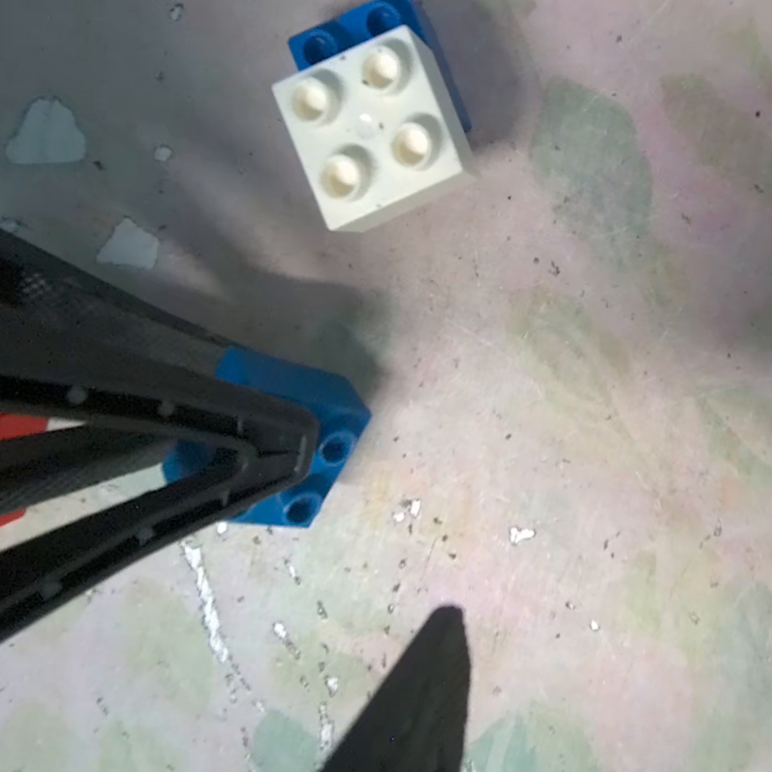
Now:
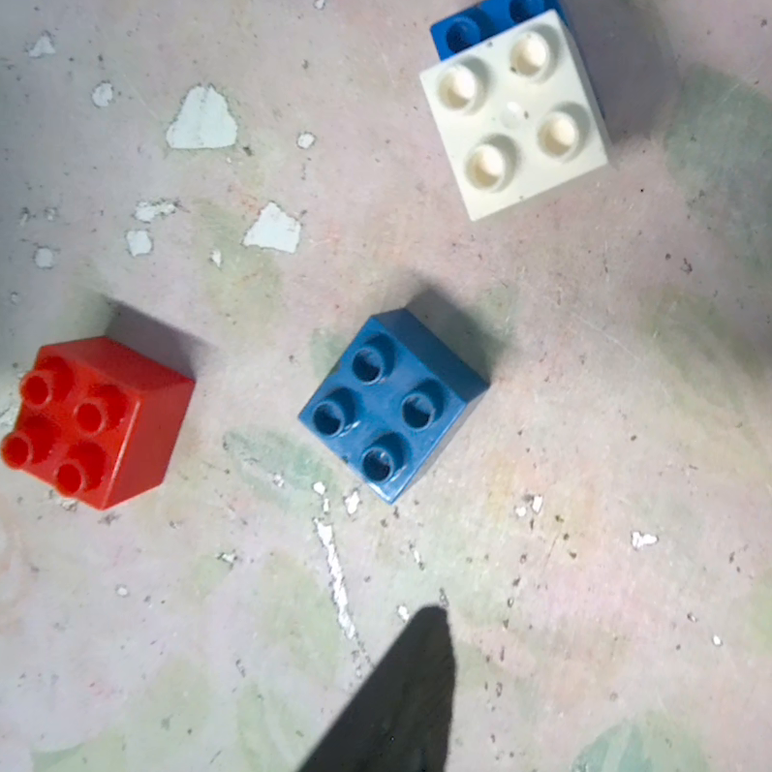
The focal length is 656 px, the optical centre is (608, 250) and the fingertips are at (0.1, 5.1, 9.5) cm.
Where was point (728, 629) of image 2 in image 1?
[605, 613]
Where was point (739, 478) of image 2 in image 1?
[610, 468]
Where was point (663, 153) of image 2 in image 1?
[528, 161]
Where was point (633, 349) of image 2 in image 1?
[506, 350]
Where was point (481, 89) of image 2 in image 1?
[334, 101]
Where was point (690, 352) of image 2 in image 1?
[560, 350]
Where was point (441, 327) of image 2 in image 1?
[312, 338]
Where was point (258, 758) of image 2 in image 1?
out of view
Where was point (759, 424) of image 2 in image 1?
[627, 416]
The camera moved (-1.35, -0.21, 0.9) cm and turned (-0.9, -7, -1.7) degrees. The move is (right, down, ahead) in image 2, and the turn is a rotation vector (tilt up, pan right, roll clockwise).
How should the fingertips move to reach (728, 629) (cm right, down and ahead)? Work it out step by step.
Match in image 1: (605, 613)
Lens distortion: small
With the camera's turn undone = (605, 613) rotated by (0.9, 7, 1.7) degrees = (675, 603)
Parallax in x = 675 - 728 = -53 px
Pixels from centre = 675 - 608 = 67 px
Depth = (focal length * move right - pixels from centre * move ahead) / parallax = (656 * (-1.35) - 67 * 0.9) / (-53) = (-885.6 - 60.3) / (-53) = -945.9 / (-53) = 17.8 cm
Right of the camera: about 3.3 cm
Down from the camera: about 9.6 cm
Offset = (right, down, depth) - fingertips = (3.3, 9.6, 17.8) - (0.1, 5.1, 9.5) = (3.2, 4.5, 8.3) cm
Between the fingers? no
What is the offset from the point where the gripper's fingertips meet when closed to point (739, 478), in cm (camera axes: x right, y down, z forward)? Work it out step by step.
Match in image 1: (610, 468)
Lens distortion: small
With the camera's turn undone = (610, 468) rotated by (0.9, 7, 1.7) degrees = (684, 459)
Parallax in x = 684 - 739 = -55 px
Pixels from centre = 684 - 608 = 76 px
Depth = (focal length * move right - pixels from centre * move ahead) / parallax = (656 * (-1.35) - 76 * 0.9) / (-55) = (-885.6 - 68.4) / (-55) = -954 / (-55) = 17.3 cm
Right of the camera: about 3.5 cm
Down from the camera: about 5.6 cm
Offset = (right, down, depth) - fingertips = (3.5, 5.6, 17.3) - (0.1, 5.1, 9.5) = (3.4, 0.5, 7.8) cm
Between the fingers? no
